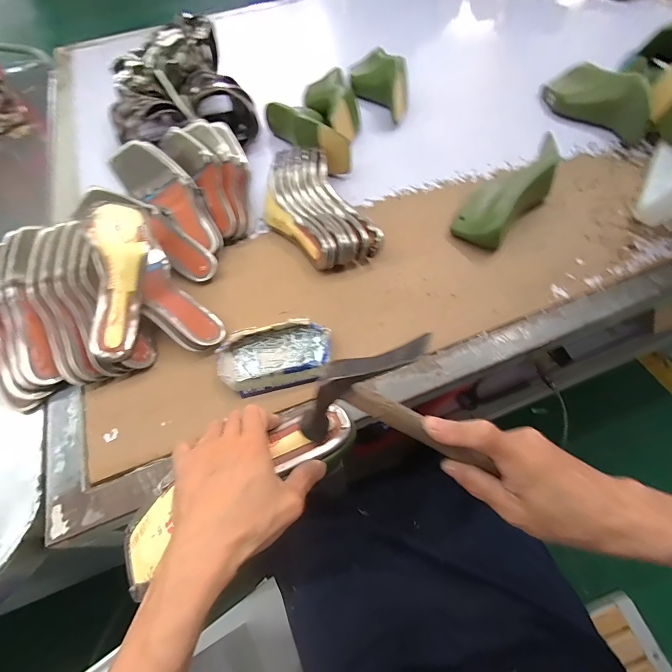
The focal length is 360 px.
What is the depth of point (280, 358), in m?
0.421
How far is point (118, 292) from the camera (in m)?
0.417
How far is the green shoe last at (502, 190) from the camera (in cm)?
53.1
